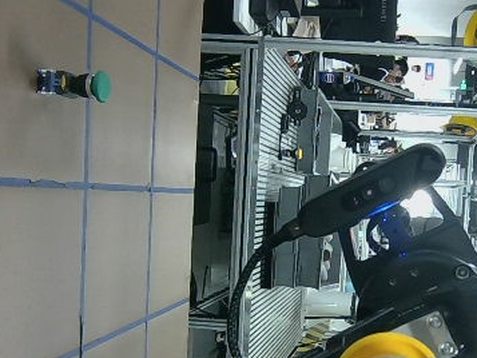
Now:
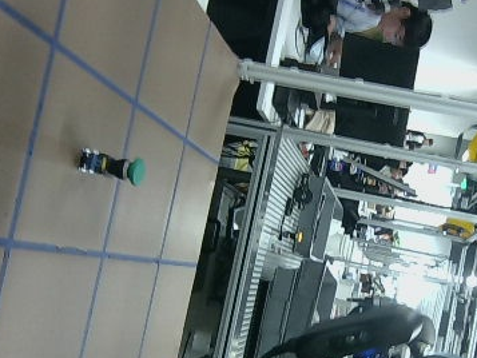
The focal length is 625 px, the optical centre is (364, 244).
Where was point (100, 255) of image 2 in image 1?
[83, 187]
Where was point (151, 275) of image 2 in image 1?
[145, 205]
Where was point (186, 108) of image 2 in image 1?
[150, 18]
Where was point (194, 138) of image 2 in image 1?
[166, 53]
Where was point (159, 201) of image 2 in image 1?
[139, 123]
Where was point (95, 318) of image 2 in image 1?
[90, 254]
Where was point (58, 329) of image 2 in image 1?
[50, 268]
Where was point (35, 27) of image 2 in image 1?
out of view
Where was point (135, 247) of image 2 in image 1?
[121, 176]
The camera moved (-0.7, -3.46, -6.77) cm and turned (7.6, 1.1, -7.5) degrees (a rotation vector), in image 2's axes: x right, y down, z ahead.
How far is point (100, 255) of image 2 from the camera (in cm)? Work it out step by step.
Same point in image 1: (83, 187)
Lens distortion: small
Without the rotation = (83, 187) rotated by (-7.6, -1.1, 7.5) degrees = (75, 233)
Shift in x = 75 - 100 = -25 px
Pixels from centre = 75 - 364 = -289 px
Depth = (focal length · move right - pixels from centre · move ahead) / shift = (625 · (-0.7) - (-289) · (-6.77)) / (-25) = (-437.5 - 1956.53) / (-25) = -2394.03 / (-25) = 95.8 cm
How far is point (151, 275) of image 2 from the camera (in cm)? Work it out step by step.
Same point in image 1: (145, 205)
Lens distortion: small
Without the rotation = (145, 205) rotated by (-7.6, -1.1, 7.5) degrees = (134, 259)
Shift in x = 134 - 151 = -17 px
Pixels from centre = 134 - 364 = -230 px
Depth = (focal length · move right - pixels from centre · move ahead) / shift = (625 · (-0.7) - (-230) · (-6.77)) / (-17) = (-437.5 - 1557.1) / (-17) = -1994.6 / (-17) = 117.3 cm
